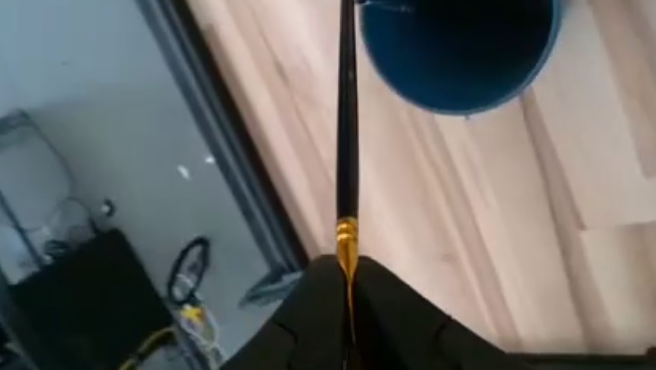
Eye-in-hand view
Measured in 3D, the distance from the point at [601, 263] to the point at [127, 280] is 2.37 metres.
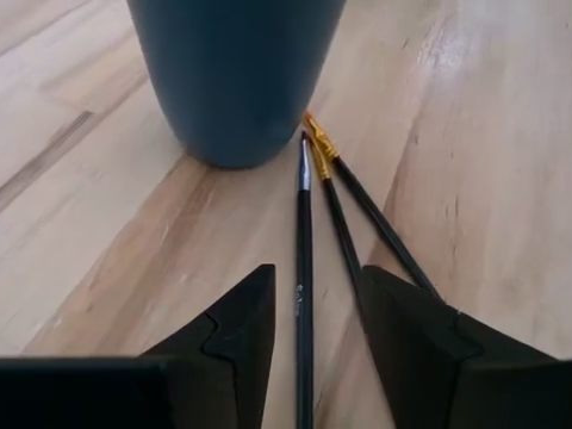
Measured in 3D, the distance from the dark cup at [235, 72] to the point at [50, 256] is 0.09 metres.
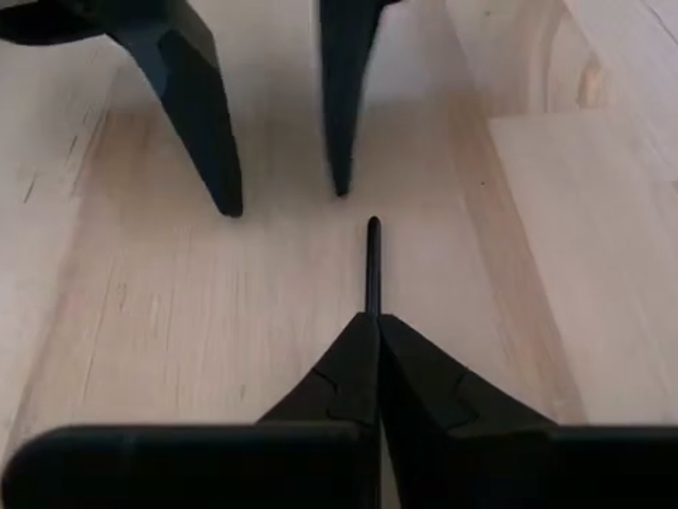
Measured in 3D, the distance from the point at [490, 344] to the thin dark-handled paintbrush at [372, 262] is 0.04 metres.
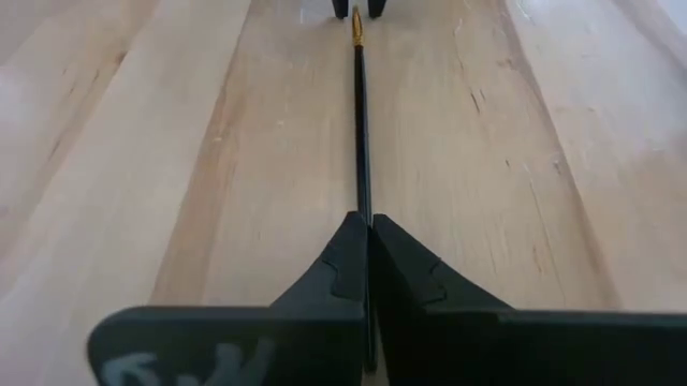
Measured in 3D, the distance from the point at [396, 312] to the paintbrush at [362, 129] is 0.08 metres.
